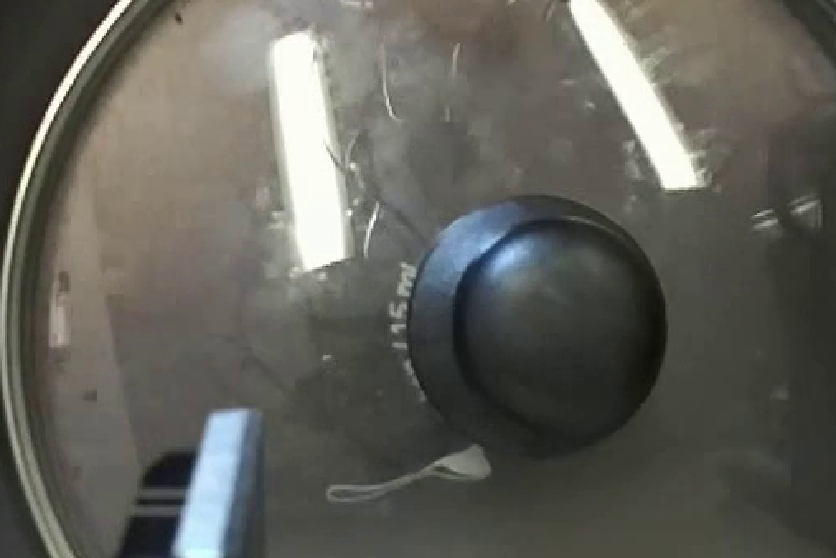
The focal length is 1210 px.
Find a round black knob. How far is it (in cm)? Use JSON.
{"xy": [540, 317], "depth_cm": 25.4}
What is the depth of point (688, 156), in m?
0.311
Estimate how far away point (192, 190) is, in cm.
30.3
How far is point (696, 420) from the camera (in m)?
0.313
